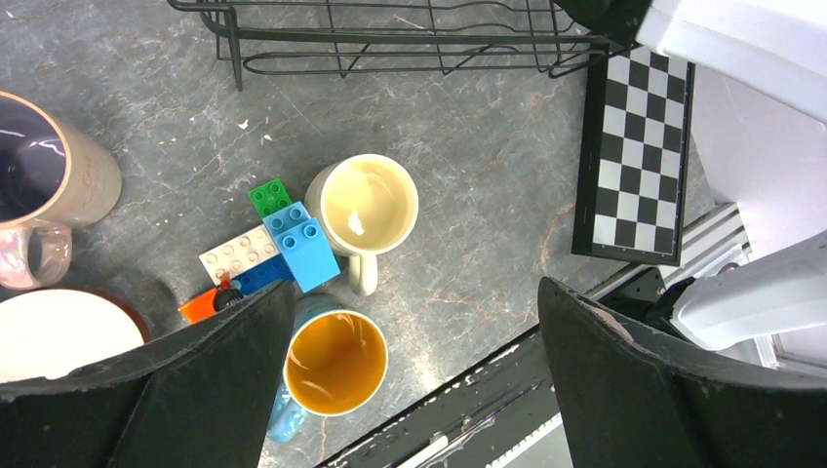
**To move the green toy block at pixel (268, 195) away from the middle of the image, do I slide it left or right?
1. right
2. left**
2

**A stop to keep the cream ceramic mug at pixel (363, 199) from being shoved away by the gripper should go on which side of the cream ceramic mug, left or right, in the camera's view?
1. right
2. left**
2

